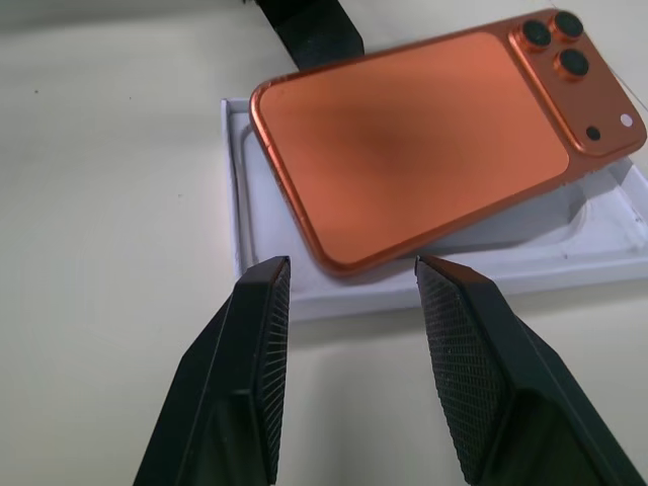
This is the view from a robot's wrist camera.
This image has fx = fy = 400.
The estimated depth of the point at <262, 95> from the camera is 0.145 metres.
The distance from the camera to the point at <374, 464> is 0.102 metres.
Seen from the camera, the point at <191, 382> lies at a depth of 0.060 metres.
Depth-wise, of the point at <563, 241> and the point at <365, 276>, the nearer is the point at <365, 276>.
The range from the camera to the point at <358, 218> is 0.137 metres.
The camera is separated from the point at <502, 185> by 0.153 metres.
